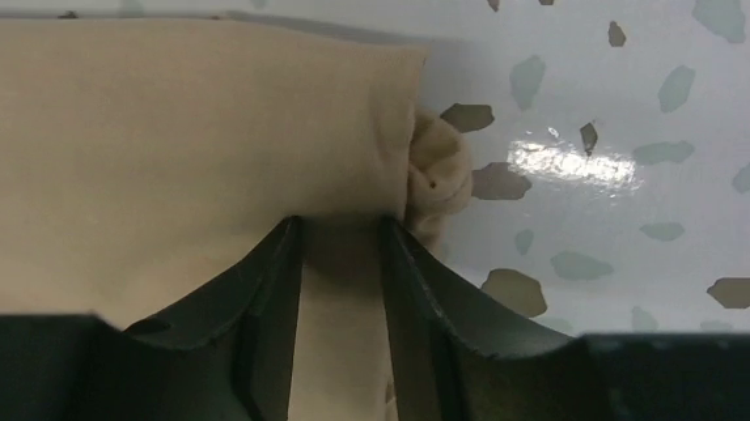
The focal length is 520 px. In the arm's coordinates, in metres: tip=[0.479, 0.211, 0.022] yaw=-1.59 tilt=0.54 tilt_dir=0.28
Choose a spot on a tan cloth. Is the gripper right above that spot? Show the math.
Tan cloth: pixel (106, 161)
Spot straight below the gripper: (340, 232)
Error right in the image ≈ -0.065 m
Error up in the image ≈ 0.020 m
Image right, in the arm's axes = (cos(yaw), sin(yaw)) = (cos(-1.59), sin(-1.59)) = (-0.019, -1.000)
Image up, in the arm's axes = (-sin(yaw), cos(yaw)) = (1.000, -0.019)
Move = error right × image right + error up × image up = -0.065 × (-0.019, -1.000) + 0.020 × (1.000, -0.019) = (0.021, 0.065) m
Goal = tip + move = (0.479, 0.211) + (0.021, 0.065) = (0.500, 0.276) m
Distance to move = √(0.021² + 0.065²) = 0.068 m
Lined up (within 0.02 m)? 0.068 ≥ 0.02, so no
